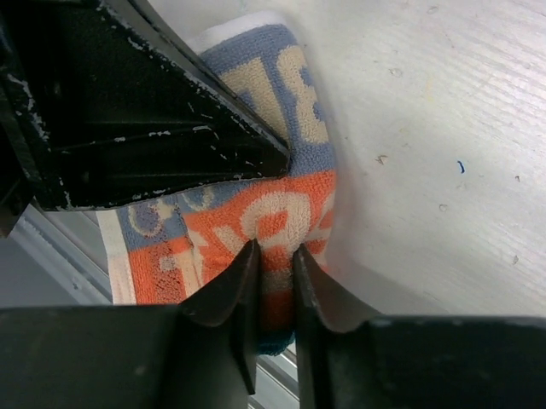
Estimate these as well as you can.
How much depth separates the surface at (483, 212) from the surface at (170, 18) (mm)? A rough figure will do. Number only.
48

How much depth separates the surface at (191, 159) from the surface at (383, 188) (mm)? A rough figure will do. Number only.
26

How much depth separates the surface at (521, 43) from the surface at (357, 81) (mm)? A rough figure will do. Number only.
27

Work out how far the surface at (410, 50) is from the camera's viewpoint. Give it in mm. A rough figure will do. Number only.
133

